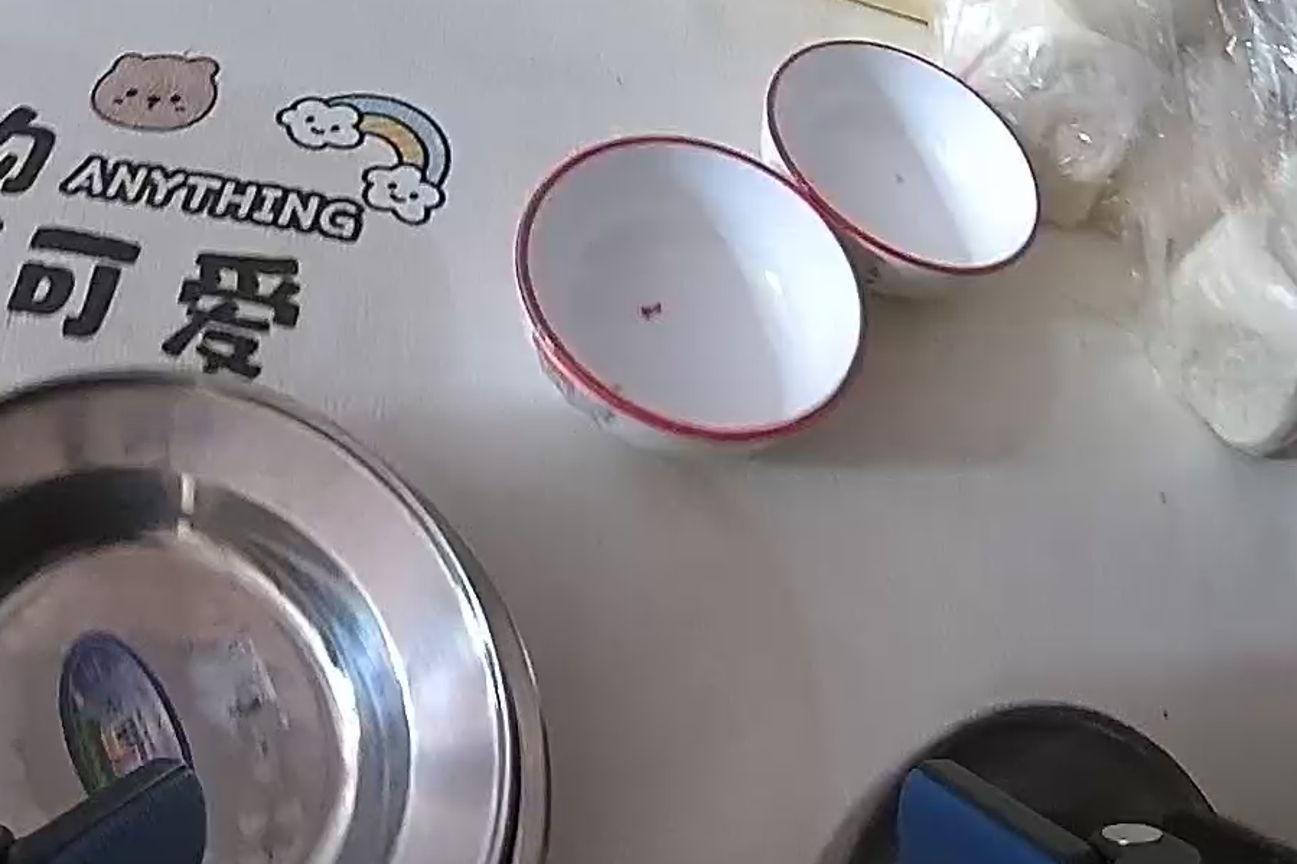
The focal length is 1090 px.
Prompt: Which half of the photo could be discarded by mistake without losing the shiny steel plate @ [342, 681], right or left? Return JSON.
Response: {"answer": "right"}

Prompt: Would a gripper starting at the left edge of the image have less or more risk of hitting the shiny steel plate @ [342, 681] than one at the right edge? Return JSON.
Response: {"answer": "more"}

